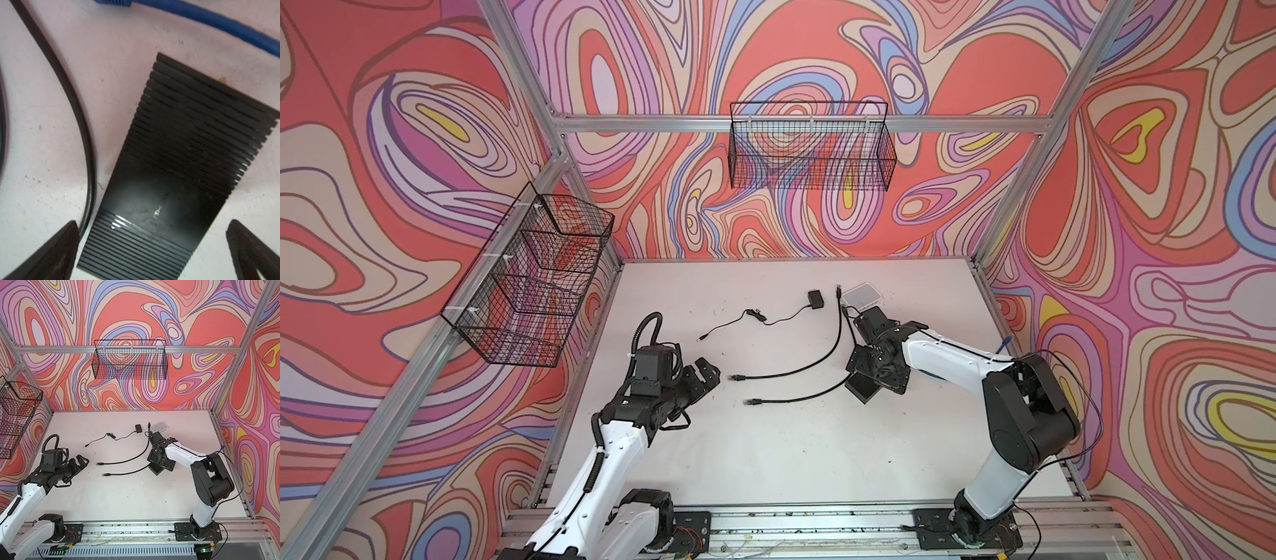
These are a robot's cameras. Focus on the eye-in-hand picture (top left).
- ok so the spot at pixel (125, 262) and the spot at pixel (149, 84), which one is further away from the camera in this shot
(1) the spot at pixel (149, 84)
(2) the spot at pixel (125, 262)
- (2)
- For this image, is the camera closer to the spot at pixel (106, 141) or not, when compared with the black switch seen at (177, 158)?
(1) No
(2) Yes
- (1)
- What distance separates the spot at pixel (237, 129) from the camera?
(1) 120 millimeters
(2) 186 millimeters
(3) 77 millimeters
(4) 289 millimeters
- (3)
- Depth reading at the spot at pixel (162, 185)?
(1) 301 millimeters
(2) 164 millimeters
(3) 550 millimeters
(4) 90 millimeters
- (4)
